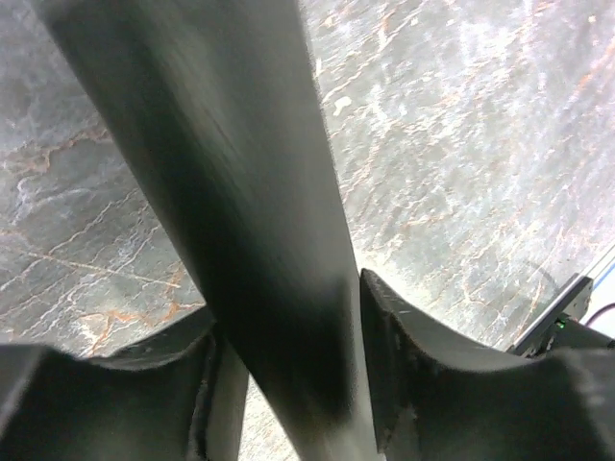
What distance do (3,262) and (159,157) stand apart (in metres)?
0.099

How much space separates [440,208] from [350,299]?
16.1cm

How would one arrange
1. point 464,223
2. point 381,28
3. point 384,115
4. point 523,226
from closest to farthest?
point 381,28
point 384,115
point 464,223
point 523,226

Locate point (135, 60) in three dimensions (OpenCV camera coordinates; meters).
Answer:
(-0.034, -0.033, 0.071)

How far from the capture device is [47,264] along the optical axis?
0.142 m

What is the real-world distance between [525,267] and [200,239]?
394 mm

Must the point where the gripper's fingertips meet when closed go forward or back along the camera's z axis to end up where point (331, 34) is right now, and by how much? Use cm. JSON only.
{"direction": "forward", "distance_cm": 2.9}

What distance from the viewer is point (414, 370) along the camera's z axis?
0.229ft

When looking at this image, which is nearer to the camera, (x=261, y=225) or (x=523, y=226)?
(x=261, y=225)

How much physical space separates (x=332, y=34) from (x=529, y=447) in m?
0.182

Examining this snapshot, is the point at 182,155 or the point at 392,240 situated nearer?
the point at 182,155

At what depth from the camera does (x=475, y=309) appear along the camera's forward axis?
35.9 centimetres

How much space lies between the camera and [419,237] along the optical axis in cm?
27.1

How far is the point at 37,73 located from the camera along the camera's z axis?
123 millimetres

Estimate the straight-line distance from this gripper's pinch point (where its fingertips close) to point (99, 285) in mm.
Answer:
88

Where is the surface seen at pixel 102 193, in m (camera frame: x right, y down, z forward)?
(-0.082, -0.015, 0.145)

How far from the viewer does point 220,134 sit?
0.267 feet

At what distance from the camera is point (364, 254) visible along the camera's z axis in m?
0.243

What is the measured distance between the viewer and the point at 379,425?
0.356 ft

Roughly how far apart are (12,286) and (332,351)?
12.0cm

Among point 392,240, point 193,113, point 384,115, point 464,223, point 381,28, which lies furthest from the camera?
point 464,223

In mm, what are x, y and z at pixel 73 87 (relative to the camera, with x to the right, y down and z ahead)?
(-83, -50, 129)

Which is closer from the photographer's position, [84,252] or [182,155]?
[182,155]

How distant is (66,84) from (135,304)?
0.092m

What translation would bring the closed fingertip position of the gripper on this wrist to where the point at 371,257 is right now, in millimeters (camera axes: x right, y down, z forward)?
(40, -2, 98)

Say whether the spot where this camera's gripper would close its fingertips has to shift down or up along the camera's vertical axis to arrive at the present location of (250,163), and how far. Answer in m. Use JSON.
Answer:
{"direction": "up", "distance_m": 0.034}

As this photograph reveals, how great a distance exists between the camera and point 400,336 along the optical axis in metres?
0.084
